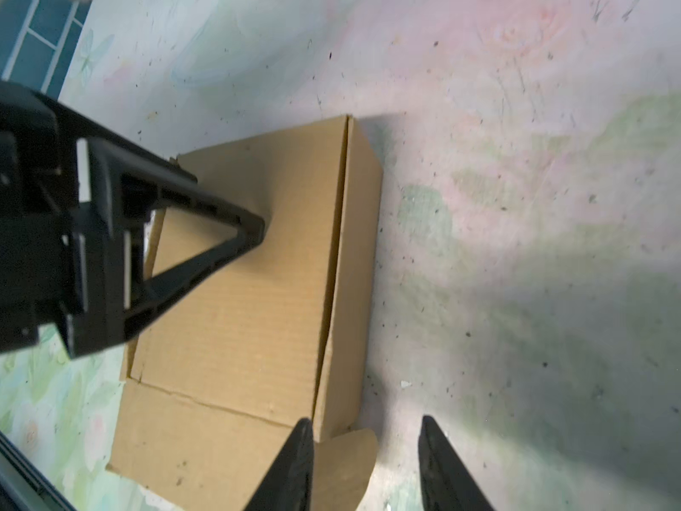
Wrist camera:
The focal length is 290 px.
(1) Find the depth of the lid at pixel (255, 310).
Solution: 0.158m
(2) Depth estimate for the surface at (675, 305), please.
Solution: 0.118m
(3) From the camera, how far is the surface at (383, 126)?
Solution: 0.211m
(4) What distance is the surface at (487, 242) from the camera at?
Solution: 0.161m
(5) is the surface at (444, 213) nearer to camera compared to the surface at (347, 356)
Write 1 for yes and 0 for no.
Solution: 0
